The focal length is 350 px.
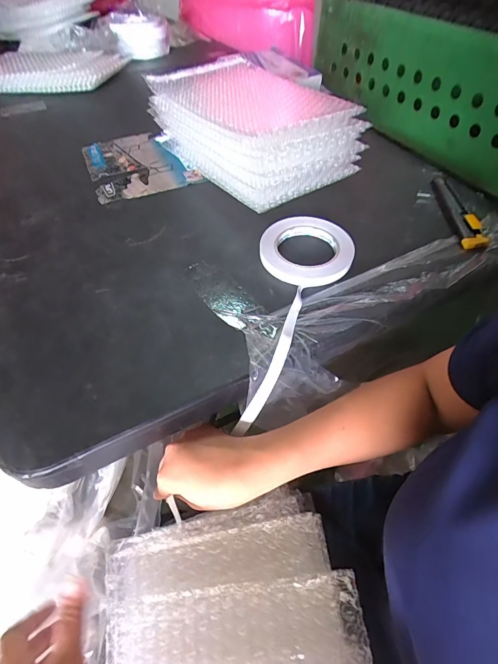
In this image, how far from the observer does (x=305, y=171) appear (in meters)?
0.467

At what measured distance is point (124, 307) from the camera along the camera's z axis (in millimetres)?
389

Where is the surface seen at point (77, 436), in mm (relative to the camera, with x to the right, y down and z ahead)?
(-149, 91, 301)

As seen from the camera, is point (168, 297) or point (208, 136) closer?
point (168, 297)

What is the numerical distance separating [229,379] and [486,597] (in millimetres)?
230

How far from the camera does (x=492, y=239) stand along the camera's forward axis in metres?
0.456

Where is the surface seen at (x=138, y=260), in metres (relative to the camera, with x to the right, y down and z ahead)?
(-0.139, -0.090, 0.436)

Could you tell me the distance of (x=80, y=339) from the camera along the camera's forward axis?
0.360 m

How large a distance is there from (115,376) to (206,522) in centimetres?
16.7

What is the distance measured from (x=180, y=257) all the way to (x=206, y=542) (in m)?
0.318

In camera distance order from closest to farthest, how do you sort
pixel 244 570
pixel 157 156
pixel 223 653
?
pixel 223 653 → pixel 244 570 → pixel 157 156

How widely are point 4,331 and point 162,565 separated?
0.929 ft

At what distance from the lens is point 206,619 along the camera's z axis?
0.949 ft

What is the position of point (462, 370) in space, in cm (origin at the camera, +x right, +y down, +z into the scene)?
(17.4, 3.2, 28.1)

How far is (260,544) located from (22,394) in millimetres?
261

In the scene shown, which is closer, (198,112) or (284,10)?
(198,112)

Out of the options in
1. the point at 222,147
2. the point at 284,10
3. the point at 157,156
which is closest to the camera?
the point at 222,147

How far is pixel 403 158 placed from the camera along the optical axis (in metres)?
0.616

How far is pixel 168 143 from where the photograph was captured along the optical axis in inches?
24.19

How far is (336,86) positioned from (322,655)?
1.159 metres

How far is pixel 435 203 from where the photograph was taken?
0.518m

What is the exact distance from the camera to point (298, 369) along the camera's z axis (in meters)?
0.352

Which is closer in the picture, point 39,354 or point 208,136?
point 39,354
